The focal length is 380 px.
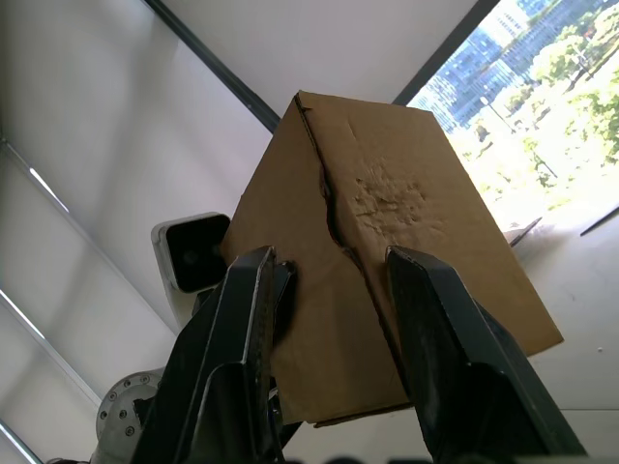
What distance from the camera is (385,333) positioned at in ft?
0.306

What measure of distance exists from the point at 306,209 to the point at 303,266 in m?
0.019

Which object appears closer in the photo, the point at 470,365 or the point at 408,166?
the point at 470,365

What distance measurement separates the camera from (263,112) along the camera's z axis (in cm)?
84.9

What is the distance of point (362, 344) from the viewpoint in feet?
0.336

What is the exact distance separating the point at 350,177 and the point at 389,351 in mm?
52

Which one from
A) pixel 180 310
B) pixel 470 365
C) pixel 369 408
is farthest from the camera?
pixel 180 310

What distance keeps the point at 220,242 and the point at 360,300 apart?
0.131 metres

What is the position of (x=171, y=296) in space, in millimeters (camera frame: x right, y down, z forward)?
(-76, 37, 214)

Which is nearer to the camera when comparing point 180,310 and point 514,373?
point 514,373

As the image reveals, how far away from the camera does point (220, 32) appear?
0.839 meters

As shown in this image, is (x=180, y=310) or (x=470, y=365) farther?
(x=180, y=310)

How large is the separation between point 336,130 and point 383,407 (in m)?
0.083

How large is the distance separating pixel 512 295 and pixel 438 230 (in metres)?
0.030

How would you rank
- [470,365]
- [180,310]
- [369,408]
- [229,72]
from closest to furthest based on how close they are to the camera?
1. [470,365]
2. [369,408]
3. [180,310]
4. [229,72]

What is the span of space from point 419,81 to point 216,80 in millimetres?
455

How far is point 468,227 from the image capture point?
0.128m

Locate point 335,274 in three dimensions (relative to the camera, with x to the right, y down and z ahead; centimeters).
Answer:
(0.8, 1.3, 11.3)

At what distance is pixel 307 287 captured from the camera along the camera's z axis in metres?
0.127

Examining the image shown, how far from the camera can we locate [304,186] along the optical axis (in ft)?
0.409

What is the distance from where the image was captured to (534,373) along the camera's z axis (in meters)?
0.063

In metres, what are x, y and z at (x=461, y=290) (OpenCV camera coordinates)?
(0.030, 0.011, 0.073)

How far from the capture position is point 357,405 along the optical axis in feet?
0.344
